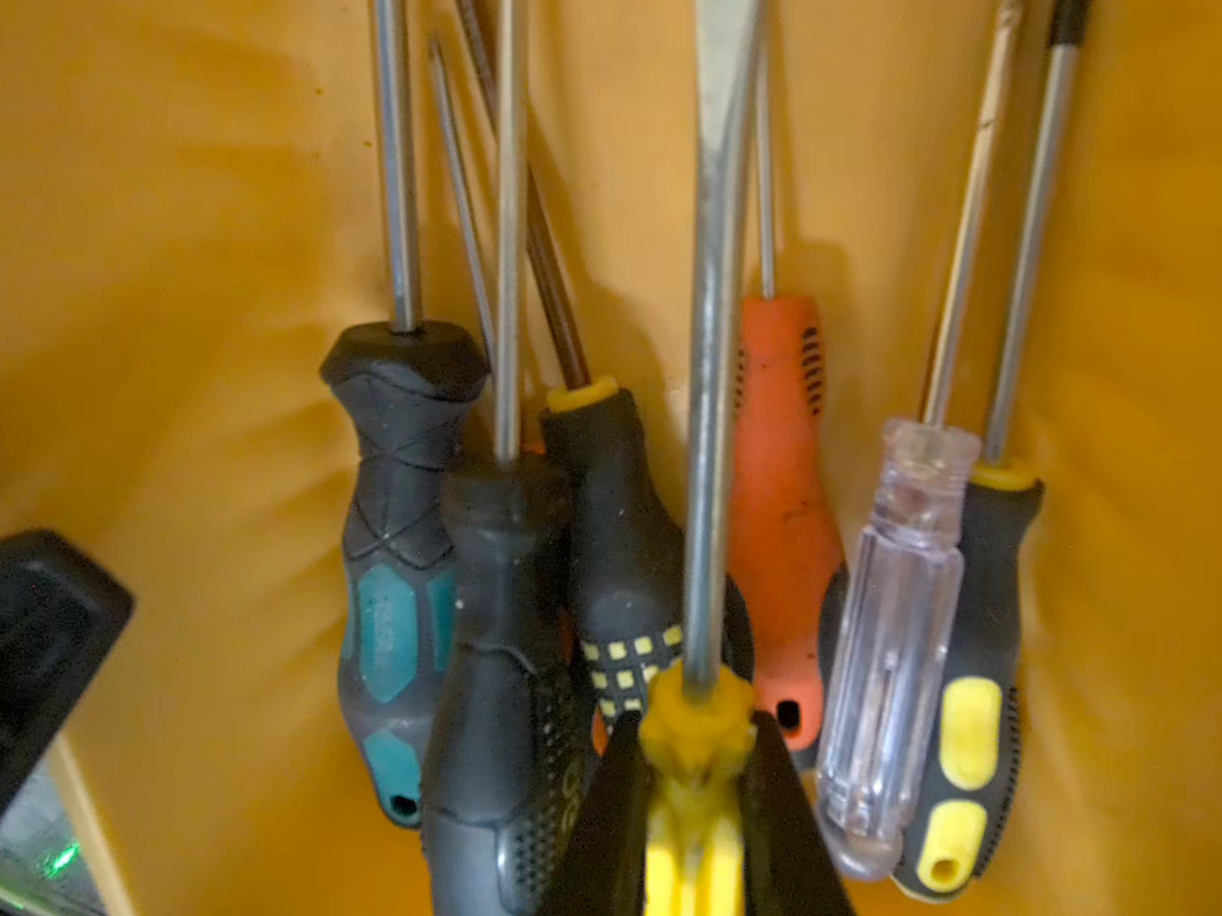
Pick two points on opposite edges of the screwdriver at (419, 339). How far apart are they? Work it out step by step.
Physical span ≈ 2.4 cm
Opposite edges: (342, 333), (476, 345)
Apparent span = √((476 - 342)² + (345 - 333)²) = 135 px
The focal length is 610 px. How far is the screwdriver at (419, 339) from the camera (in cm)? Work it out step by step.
Depth = focal length × physical span / apparent span = 610 × 2.4 / 135 = 10.8 cm
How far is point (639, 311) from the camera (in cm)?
11.8
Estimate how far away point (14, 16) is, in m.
0.078
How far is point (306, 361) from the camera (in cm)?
12.2
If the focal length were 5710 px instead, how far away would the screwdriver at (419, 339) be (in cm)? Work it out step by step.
Depth = focal length × physical span / apparent span = 5710 × 2.4 / 135 = 101.5 cm
